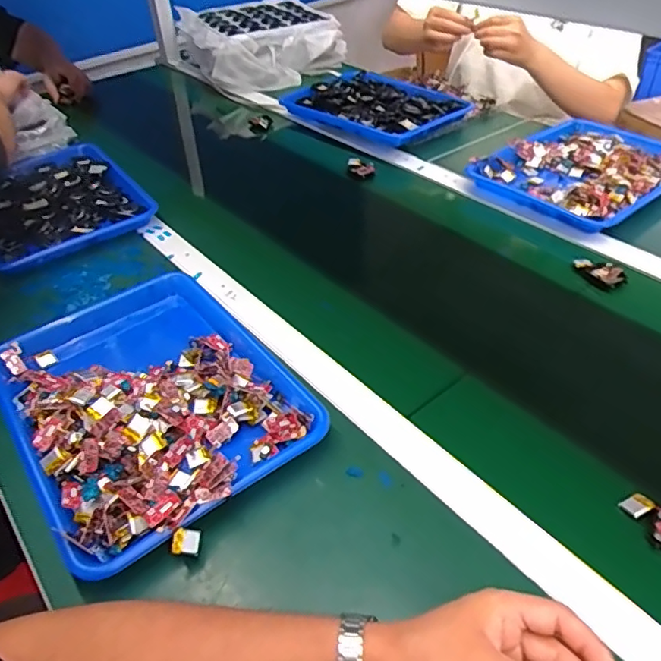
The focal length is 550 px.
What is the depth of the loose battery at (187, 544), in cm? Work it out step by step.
Edges: (171, 542), (201, 542)
Physical size ≈ 2.4 cm
Size in pixels = 201 − 171 = 30 px
Depth = focal length × physical size / size in pixels = 550 × 2.4 / 30 = 44.0 cm
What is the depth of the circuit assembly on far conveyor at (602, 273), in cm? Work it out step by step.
Edges: (572, 269), (627, 276)
Physical size ≈ 7.0 cm
Size in pixels = √((627 − 572)² + (276 − 269)²) = 55 px
Depth = focal length × physical size / size in pixels = 550 × 7.0 / 55 = 70.0 cm
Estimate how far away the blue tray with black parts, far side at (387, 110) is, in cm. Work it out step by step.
Edges: (279, 99), (471, 110)
Physical size ≈ 38.7 cm
Size in pixels = √((471 − 279)² + (110 − 99)²) = 192 px
Depth = focal length × physical size / size in pixels = 550 × 38.7 / 192 = 110.9 cm
